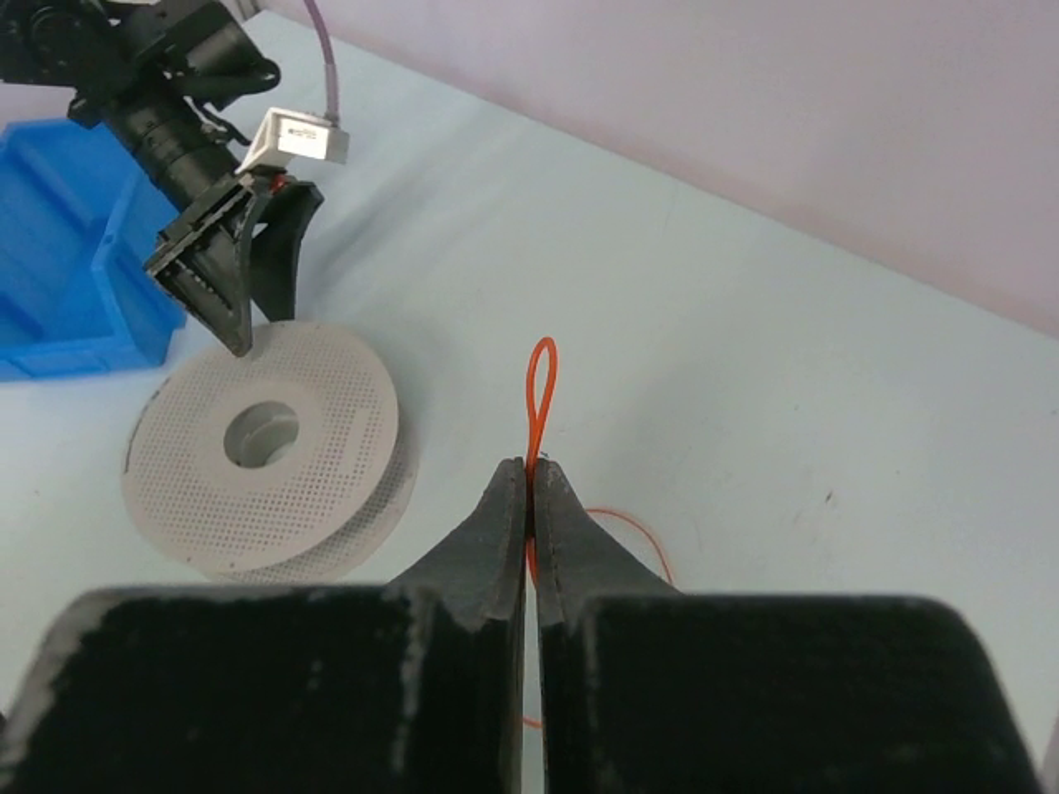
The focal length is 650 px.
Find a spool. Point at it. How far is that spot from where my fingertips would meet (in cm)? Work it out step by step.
Where the fingertips would meet: pixel (531, 474), depth ≈ 14.9 cm
Spool: pixel (270, 462), depth ≈ 48.8 cm
Forward = object depth - fingertip depth = 48.8 - 14.9 = 33.9 cm
Right of the fingertips ≈ -20.1 cm
Down from the fingertips ≈ 3.0 cm
Distance = √(forward² + right² + down²) = √(33.9² + (-20.1)² + 3.0²) = 39.5 cm
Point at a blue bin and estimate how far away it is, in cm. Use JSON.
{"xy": [83, 215], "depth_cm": 66.7}
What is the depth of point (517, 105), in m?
0.734
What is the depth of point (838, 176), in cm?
56.3
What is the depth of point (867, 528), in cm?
46.5
